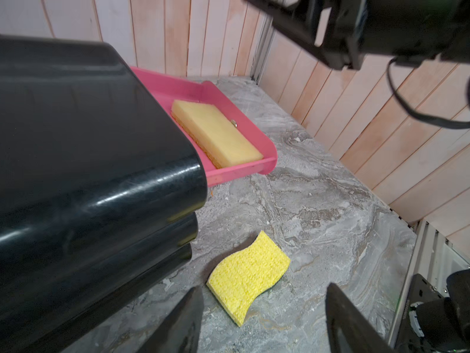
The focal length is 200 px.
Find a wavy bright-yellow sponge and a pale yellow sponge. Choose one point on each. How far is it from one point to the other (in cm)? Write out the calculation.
Wavy bright-yellow sponge: pixel (251, 270), depth: about 27.1 cm
Pale yellow sponge: pixel (212, 131), depth: about 22.7 cm
Gap across the image: about 17.3 cm
Depth gap = 27.1 - 22.7 = 4.4 cm
Total distance = sqrt(gap across the image^2 + depth gap^2) = sqrt(17.3^2 + 4.4^2) = 17.9 cm
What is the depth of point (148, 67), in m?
0.502
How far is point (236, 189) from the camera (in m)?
0.376
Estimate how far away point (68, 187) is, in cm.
10.0
